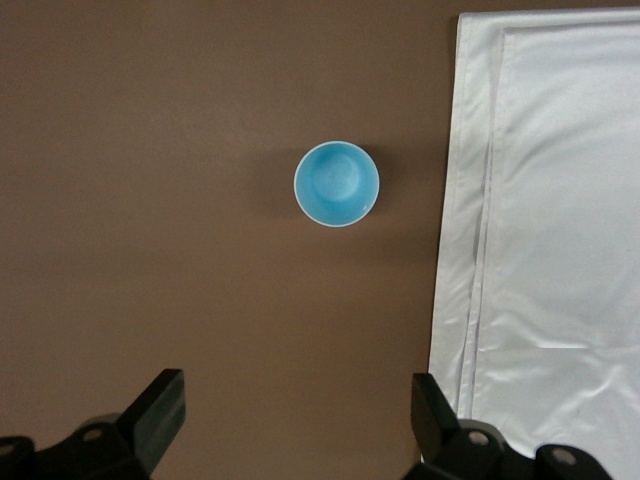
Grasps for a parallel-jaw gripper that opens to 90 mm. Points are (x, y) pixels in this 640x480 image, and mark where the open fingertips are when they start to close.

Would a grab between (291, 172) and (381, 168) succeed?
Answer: Yes

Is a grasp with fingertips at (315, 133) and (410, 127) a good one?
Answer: No

